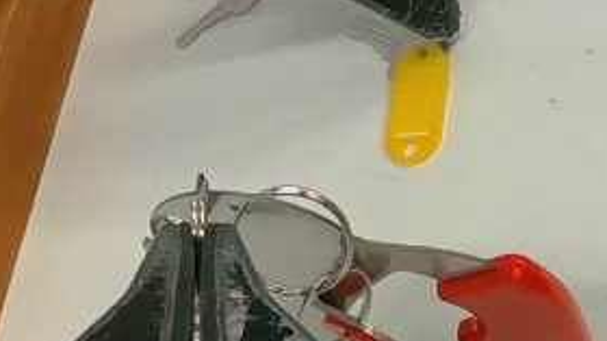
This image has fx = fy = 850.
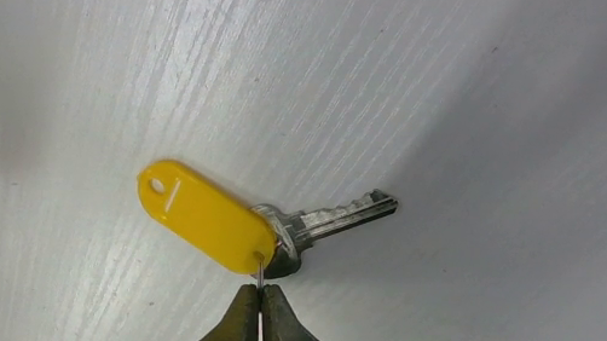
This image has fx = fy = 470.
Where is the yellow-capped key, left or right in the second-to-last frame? right
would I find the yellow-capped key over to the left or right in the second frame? left
